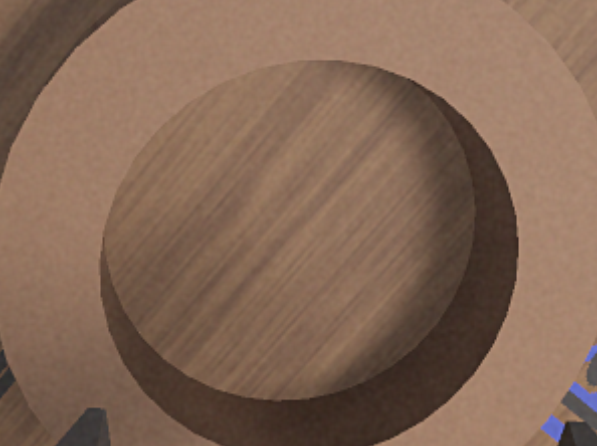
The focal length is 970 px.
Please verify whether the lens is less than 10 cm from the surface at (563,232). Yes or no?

no

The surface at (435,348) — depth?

I'd estimate 20.2 cm.

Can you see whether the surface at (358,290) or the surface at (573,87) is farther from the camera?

Looks like the surface at (358,290).

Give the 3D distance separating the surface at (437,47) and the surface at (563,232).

Best guess: 4.2 cm.

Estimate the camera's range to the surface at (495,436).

The depth is 19.0 cm.

